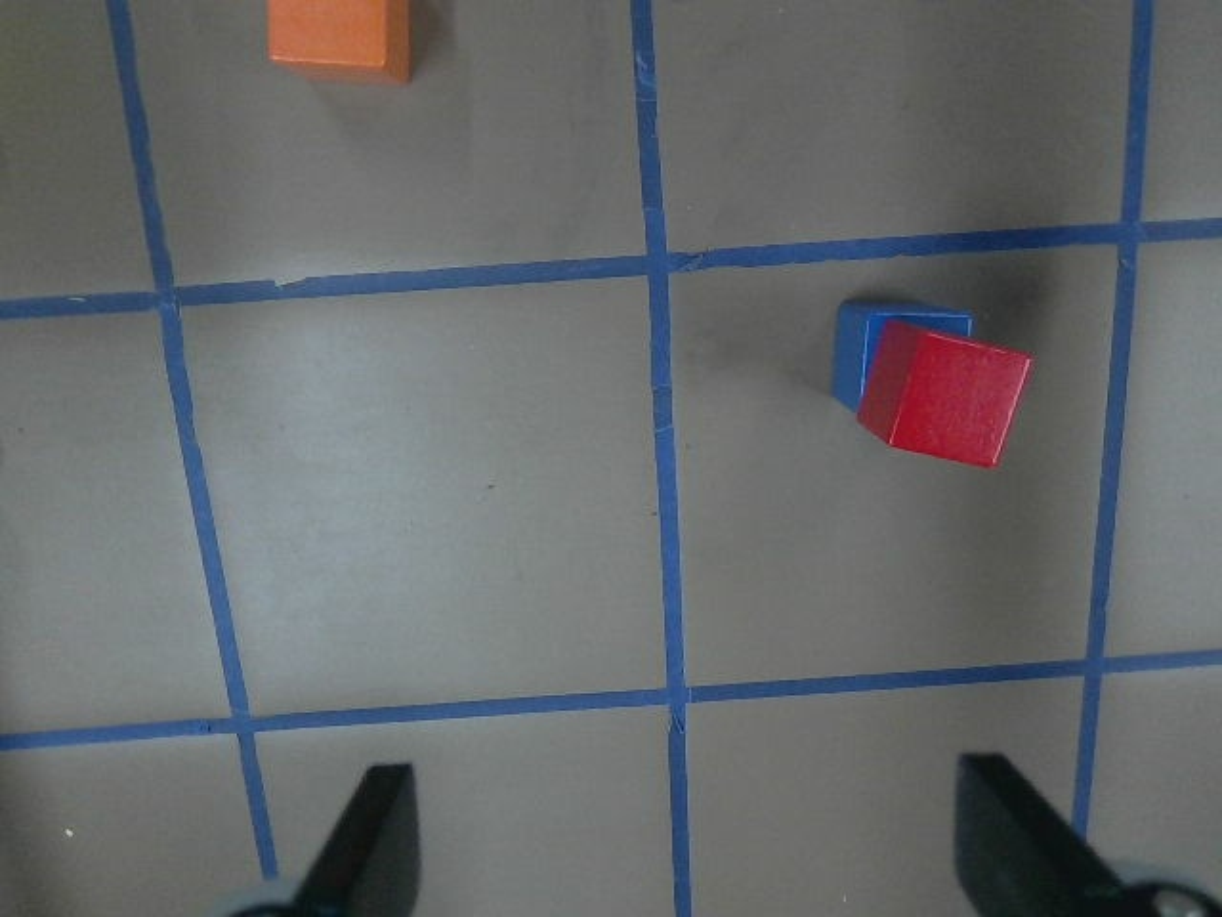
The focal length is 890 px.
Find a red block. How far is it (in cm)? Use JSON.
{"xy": [944, 392], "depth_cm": 36.4}
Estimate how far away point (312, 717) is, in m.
0.502
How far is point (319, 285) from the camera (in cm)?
44.3
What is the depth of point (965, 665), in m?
0.504
